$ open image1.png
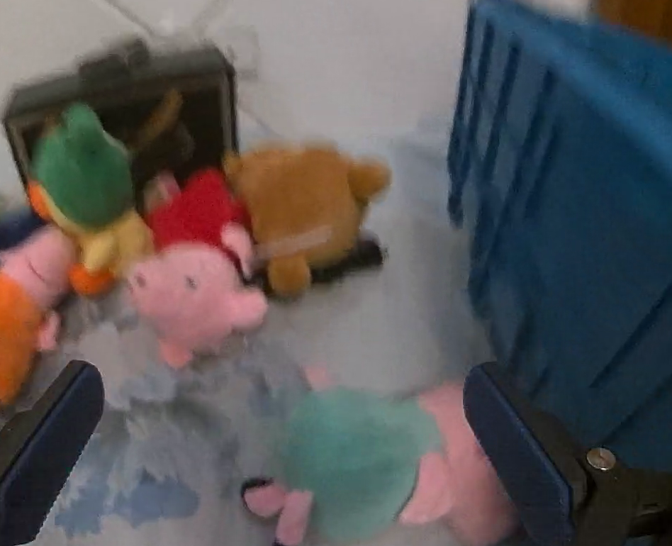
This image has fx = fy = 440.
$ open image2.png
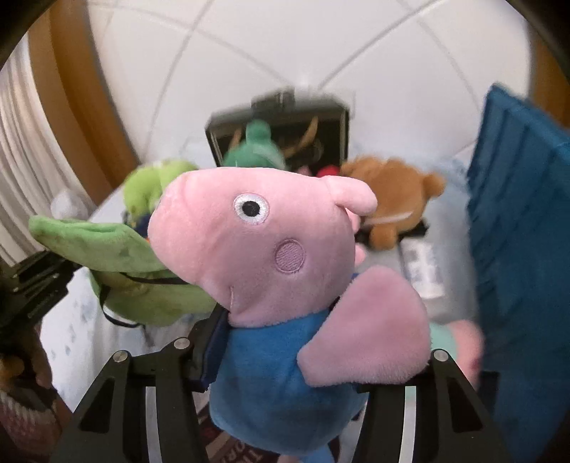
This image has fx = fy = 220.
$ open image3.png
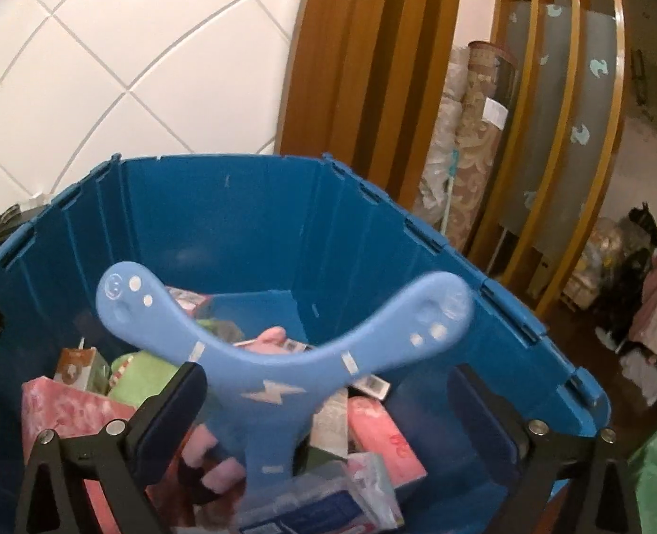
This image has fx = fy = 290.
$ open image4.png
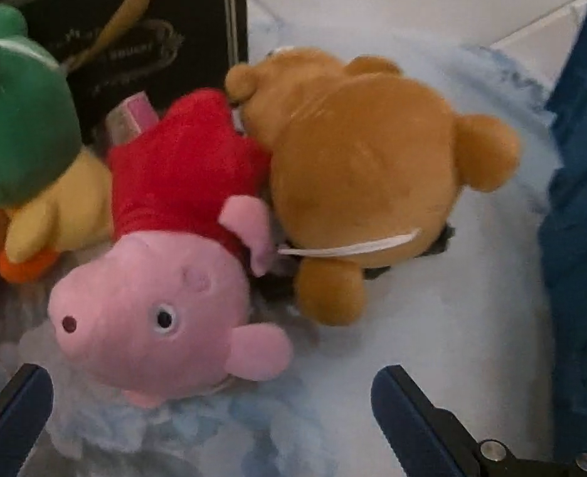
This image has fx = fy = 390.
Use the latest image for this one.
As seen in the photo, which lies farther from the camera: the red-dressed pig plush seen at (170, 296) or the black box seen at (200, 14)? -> The black box.
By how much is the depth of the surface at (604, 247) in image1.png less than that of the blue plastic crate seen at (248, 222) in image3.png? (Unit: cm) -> 36.1 centimeters.
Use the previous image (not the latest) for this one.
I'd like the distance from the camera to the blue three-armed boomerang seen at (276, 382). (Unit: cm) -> 16.8 centimeters.
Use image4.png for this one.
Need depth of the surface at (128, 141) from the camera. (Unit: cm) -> 22.6 centimeters.
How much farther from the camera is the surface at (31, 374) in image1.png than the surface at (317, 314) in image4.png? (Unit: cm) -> 13.5 centimeters.
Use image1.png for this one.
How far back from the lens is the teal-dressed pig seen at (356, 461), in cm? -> 24.9 centimeters.
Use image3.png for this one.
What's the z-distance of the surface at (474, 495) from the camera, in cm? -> 15.3 centimeters.
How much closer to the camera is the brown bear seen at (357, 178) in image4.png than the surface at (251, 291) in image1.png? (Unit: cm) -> 17.8 centimeters.
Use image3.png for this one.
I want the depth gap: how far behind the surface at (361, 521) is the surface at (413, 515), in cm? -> 6.5 centimeters.
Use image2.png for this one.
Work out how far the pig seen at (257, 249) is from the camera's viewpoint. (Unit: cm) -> 8.5 centimeters.
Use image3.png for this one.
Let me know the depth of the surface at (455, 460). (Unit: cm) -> 18.6 centimeters.
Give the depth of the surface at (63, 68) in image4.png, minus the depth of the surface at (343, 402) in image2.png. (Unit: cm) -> 18.1 centimeters.
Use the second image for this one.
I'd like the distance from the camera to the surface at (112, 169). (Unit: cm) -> 66.7 centimeters.
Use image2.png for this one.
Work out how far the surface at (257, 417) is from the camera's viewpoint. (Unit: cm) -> 7.3 centimeters.
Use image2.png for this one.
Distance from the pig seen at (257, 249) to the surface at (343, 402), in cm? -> 7.8 centimeters.
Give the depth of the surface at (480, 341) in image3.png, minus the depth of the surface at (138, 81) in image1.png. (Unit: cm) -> -21.6 centimeters.
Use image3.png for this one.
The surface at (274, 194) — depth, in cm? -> 52.6 centimeters.
